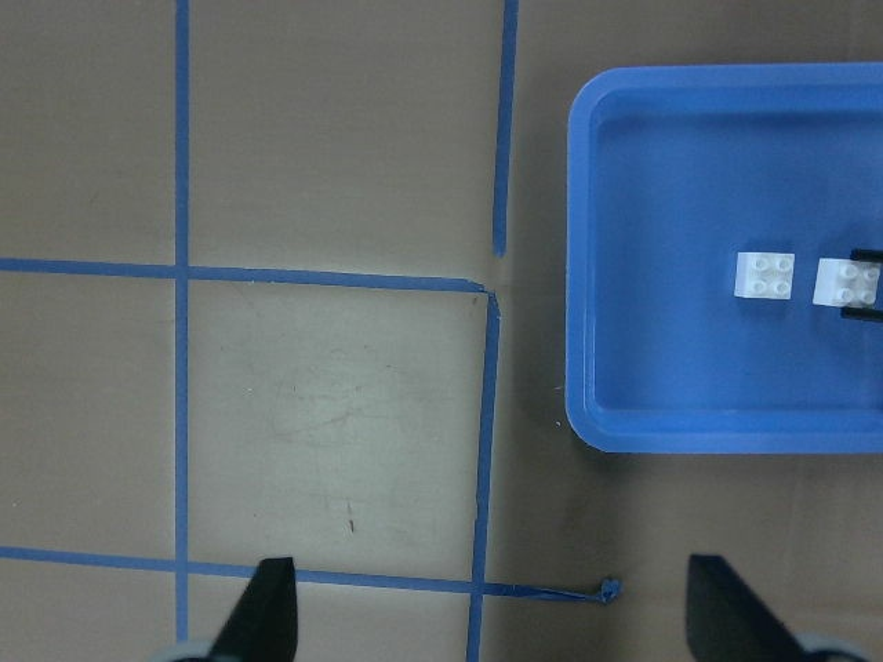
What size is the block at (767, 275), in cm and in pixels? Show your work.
Real span ~ 3.9 cm
Opposite edges: (736, 273), (793, 277)
Span in pixels = sqrt((793 - 736)**2 + (277 - 273)**2) = 57 px
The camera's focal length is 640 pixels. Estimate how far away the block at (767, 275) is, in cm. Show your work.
Distance from the camera = focal length * real span / span in pixels = 640 * 3.9 / 57 = 43.8 cm
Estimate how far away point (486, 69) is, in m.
0.463
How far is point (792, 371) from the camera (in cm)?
47.4
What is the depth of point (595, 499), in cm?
49.6
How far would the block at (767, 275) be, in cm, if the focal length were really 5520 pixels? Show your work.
Distance from the camera = focal length * real span / span in pixels = 5520 * 3.9 / 57 = 377.7 cm
